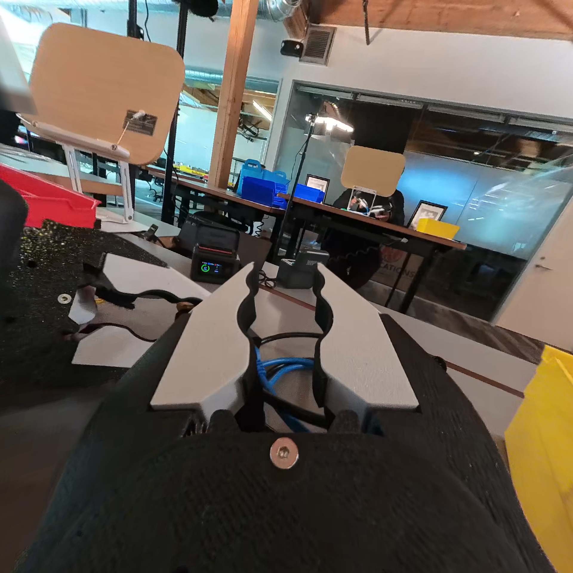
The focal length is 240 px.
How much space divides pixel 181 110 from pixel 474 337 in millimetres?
5471

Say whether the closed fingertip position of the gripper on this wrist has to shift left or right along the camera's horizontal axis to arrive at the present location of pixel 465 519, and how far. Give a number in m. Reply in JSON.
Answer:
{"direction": "right", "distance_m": 0.031}

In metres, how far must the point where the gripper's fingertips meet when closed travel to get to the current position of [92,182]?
0.770

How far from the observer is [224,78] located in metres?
2.516

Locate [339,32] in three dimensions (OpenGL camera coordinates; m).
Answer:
(0.687, 3.319, -3.136)

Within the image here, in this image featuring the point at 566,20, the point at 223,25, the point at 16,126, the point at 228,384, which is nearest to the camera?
the point at 228,384

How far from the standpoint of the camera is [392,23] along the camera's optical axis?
287.7cm

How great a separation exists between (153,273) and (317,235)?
4216mm

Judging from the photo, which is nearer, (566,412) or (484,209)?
(566,412)

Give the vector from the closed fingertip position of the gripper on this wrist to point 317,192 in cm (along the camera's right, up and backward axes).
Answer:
(23.9, 71.6, -172.1)

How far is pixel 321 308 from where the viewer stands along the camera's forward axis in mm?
106

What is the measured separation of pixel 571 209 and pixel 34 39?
843.6 cm

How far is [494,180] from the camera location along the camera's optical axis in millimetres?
2993

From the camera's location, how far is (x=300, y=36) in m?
3.263

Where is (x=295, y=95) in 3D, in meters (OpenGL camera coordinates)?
(0.136, 2.869, -3.602)

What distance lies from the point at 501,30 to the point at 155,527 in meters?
4.406

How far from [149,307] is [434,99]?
4063 millimetres

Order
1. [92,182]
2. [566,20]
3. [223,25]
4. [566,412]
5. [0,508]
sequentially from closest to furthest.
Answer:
[0,508] < [566,412] < [92,182] < [566,20] < [223,25]

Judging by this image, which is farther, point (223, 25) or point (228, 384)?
point (223, 25)

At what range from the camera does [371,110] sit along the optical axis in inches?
49.62

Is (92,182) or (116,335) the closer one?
(116,335)

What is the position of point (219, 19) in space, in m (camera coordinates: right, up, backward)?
(-0.976, 3.900, -3.516)

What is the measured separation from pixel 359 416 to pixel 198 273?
1.228ft

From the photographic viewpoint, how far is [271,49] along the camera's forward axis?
11.315 feet

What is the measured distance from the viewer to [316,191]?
187.2 cm

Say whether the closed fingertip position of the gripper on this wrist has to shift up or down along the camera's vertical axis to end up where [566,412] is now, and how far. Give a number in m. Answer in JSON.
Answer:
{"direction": "down", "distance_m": 0.098}

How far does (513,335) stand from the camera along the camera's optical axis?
311.2 centimetres
